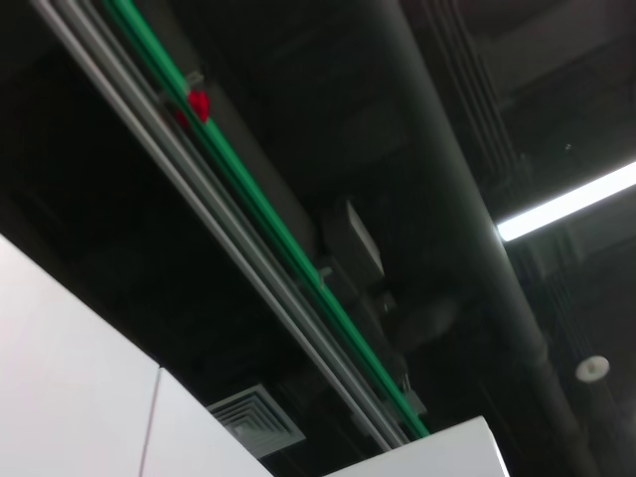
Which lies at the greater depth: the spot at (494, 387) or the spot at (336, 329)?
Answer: the spot at (494, 387)
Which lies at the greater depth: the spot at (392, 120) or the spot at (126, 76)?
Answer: the spot at (392, 120)
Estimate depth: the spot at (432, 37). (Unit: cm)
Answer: roughly 253 centimeters
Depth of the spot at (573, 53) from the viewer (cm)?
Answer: roughly 267 centimeters
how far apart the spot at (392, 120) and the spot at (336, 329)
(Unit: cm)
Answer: roughly 93 centimeters
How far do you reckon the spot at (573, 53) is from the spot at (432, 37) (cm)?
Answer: roughly 66 centimeters
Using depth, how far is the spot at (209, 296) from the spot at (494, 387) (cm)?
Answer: roughly 180 centimeters
